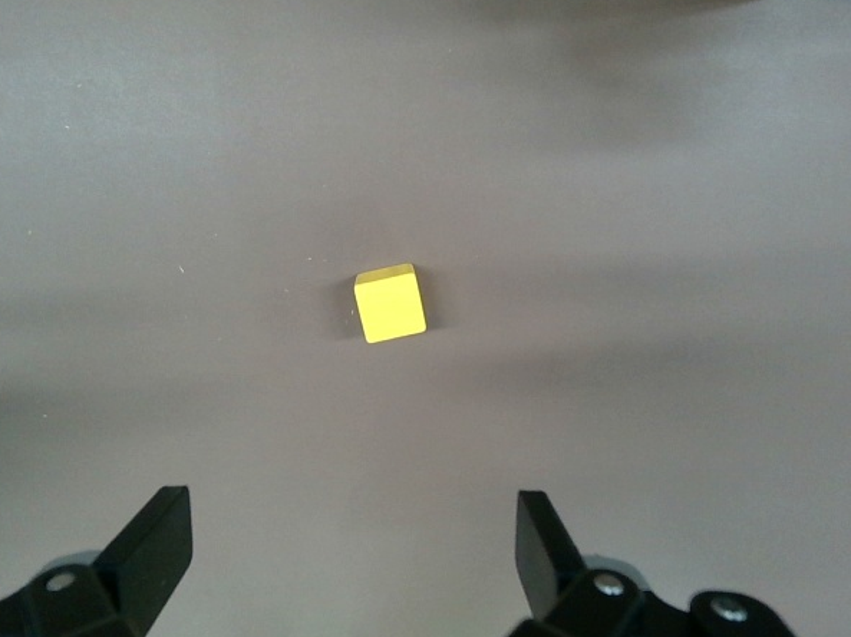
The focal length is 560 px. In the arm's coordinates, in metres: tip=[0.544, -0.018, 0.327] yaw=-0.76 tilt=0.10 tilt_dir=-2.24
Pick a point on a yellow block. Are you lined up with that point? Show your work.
Yellow block: pixel (386, 291)
Spot straight below the gripper: (374, 303)
Offset right in the image ≈ 0.009 m
Offset up in the image ≈ 0.009 m
Image right, in the arm's axes = (cos(yaw), sin(yaw)) = (cos(-0.76), sin(-0.76)) = (0.725, -0.689)
Image up, in the arm's axes = (-sin(yaw), cos(yaw)) = (0.689, 0.725)
Move = offset right × image right + offset up × image up = 0.009 × (0.725, -0.689) + 0.009 × (0.689, 0.725) = (0.013, 0.000) m
Target = tip + move = (0.544, -0.018) + (0.013, 0.000) = (0.557, -0.018) m
Length of the move = √(0.013² + 0.000²) = 0.013 m
Lined up (within 0.02 m)? 0.013 < 0.02, so yes
